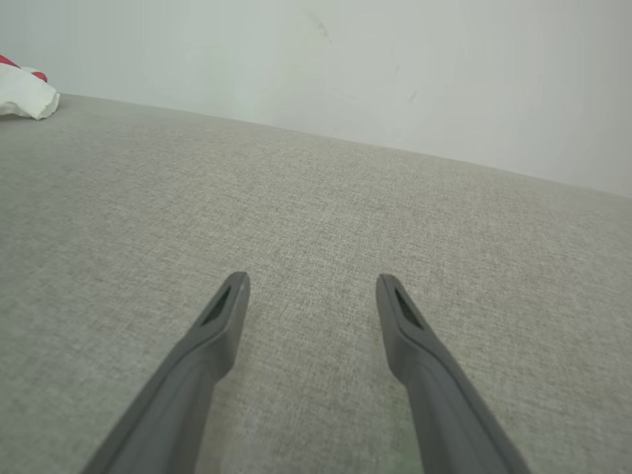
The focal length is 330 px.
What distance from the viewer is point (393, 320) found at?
0.284 ft

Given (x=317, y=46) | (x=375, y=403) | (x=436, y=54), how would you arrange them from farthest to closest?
(x=317, y=46)
(x=436, y=54)
(x=375, y=403)

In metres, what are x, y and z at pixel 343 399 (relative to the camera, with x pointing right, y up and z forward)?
(0.008, -0.049, 0.096)

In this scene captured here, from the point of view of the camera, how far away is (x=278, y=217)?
166mm

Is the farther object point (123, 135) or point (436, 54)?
point (436, 54)

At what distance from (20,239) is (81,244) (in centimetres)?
3.0

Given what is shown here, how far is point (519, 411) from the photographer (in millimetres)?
98

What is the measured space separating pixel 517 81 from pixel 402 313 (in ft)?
1.585

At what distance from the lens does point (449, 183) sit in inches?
8.79

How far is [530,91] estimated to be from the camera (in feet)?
1.417

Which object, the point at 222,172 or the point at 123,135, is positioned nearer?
the point at 222,172

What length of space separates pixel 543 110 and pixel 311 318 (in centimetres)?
49.8

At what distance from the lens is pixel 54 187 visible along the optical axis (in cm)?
17.7

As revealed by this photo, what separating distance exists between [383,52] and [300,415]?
49.9 cm

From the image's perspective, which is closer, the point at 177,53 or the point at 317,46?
the point at 317,46

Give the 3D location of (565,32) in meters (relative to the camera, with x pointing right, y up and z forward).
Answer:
(0.310, 0.254, 0.383)

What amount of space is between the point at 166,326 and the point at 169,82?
2.072ft

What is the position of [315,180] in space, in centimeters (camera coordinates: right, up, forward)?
(-0.1, 3.6, 20.4)

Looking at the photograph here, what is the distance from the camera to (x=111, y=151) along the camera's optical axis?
220 mm

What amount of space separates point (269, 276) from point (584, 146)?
53.1 centimetres

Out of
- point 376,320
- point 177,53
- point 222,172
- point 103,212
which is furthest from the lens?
point 177,53

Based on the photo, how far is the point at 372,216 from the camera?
0.174 metres

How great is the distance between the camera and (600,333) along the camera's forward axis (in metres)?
0.124
